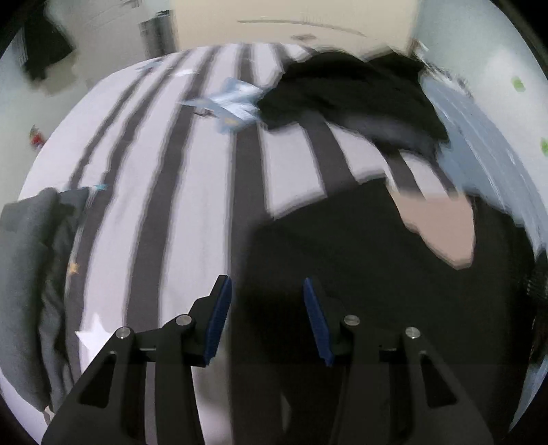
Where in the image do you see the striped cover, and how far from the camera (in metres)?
[192,192], 0.215 metres

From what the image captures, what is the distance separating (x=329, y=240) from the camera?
176mm

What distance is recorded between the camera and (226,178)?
22.4cm

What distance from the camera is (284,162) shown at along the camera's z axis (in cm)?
23.6

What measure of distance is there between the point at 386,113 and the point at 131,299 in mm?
384

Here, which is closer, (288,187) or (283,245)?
(283,245)

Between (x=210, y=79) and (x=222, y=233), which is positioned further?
(x=210, y=79)

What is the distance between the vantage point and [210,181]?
8.73 inches

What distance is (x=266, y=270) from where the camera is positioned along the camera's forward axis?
17.1cm

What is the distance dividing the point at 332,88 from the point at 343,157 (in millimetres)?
111

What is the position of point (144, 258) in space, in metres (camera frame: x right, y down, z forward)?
(-0.121, 0.035, 0.176)

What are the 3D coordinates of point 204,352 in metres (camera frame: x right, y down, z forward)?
(-0.024, 0.047, 0.063)

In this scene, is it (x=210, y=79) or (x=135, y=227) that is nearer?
(x=135, y=227)

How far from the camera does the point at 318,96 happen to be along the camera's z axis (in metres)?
0.253

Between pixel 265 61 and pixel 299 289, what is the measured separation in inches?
19.68

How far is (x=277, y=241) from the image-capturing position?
0.180 metres

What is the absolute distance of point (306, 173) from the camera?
22.7 cm

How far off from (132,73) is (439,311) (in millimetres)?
872
